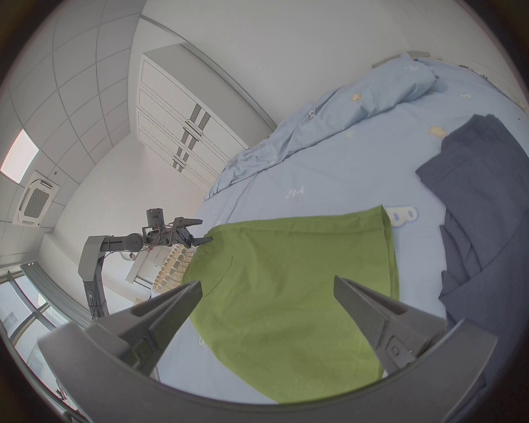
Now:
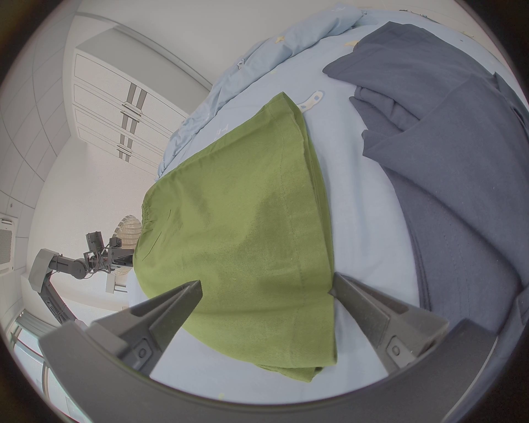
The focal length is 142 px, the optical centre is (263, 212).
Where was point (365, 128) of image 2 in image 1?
[445, 268]
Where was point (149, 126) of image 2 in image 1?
[208, 147]
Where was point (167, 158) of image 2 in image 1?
[221, 184]
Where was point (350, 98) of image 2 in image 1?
[441, 227]
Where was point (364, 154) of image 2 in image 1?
[439, 298]
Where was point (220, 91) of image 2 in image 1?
[290, 138]
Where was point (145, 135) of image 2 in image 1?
[202, 155]
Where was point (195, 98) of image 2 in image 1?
[255, 130]
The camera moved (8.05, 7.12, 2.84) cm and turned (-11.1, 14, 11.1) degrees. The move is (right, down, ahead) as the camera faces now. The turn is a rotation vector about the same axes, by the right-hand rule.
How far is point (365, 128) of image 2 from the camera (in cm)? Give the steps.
In image 1: (445, 268)
Lens distortion: too large to triangulate
Depth ~ 9.1 cm
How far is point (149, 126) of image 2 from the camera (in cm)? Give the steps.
In image 1: (208, 147)
Lens distortion: too large to triangulate
Depth ~ 109.6 cm
